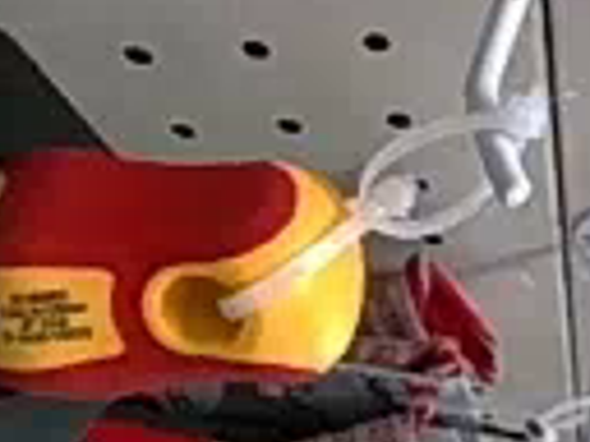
(1) What is the direct line distance between the spot at pixel (223,39) and the spot at pixel (255,2) in m? Just the number.
Solution: 0.015
(2) From this vantage point, how far off is the spot at pixel (255,2) in m? Just the number.
Solution: 0.236
(3) How far is the spot at pixel (463,6) from me, looking through this camera in m? Just the number.
Solution: 0.226
